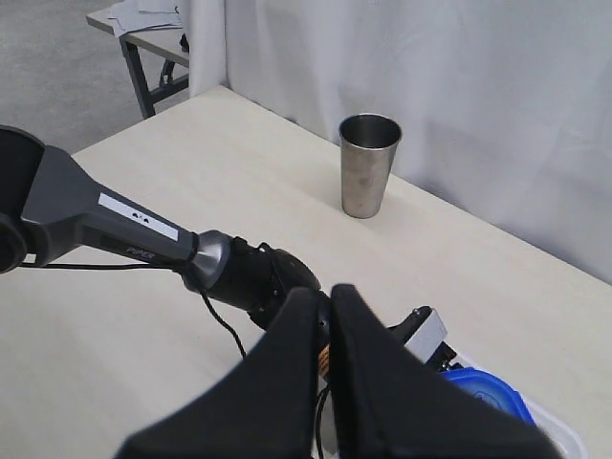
In this image, is the steel cup narrower than 0.05 m?
A: No
B: Yes
A
Is the blue lid or the steel cup the nearer one?
A: the blue lid
B: the steel cup
A
What is the real-world size of the steel cup at its longest?
A: 0.22 m
B: 0.11 m
C: 0.08 m
D: 0.16 m
D
